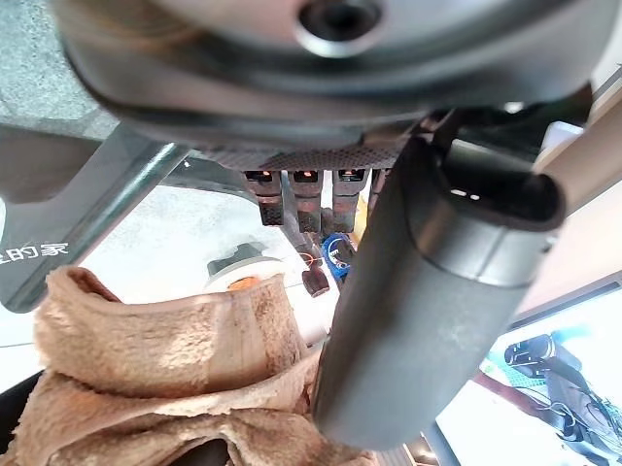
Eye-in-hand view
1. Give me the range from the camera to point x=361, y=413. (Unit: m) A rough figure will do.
About 0.08 meters.
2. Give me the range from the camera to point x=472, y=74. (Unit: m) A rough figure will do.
About 0.05 meters.
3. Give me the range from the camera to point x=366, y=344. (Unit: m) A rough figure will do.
About 0.07 meters.
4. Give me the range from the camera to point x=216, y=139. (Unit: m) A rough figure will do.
About 0.06 meters.
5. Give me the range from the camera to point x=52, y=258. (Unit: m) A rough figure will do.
About 0.39 meters.
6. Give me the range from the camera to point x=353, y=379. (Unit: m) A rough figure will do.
About 0.08 meters.
